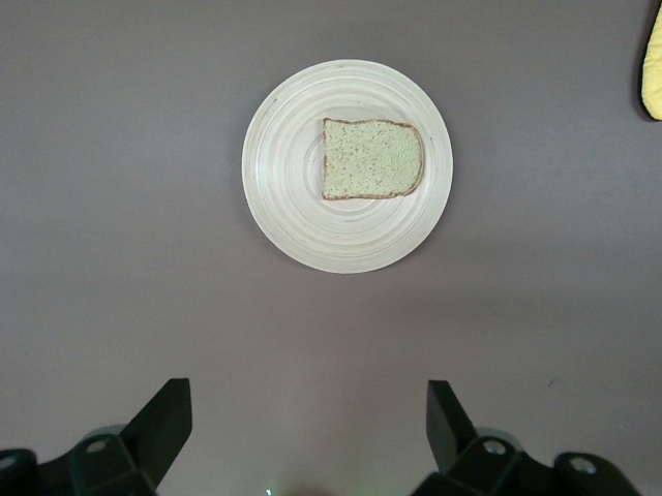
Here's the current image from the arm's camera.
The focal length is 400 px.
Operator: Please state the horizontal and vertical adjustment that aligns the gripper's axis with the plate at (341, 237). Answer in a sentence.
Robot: The alignment correction needed for the plate at (341, 237) in gripper coordinates is 21 mm to the right and 46 mm up.
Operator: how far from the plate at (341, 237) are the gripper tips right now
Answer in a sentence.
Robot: Measured from the fingertips, the plate at (341, 237) is 448 mm away.
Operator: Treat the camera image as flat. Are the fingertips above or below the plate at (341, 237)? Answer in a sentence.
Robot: In the camera image, the fingertips are below the plate at (341, 237).
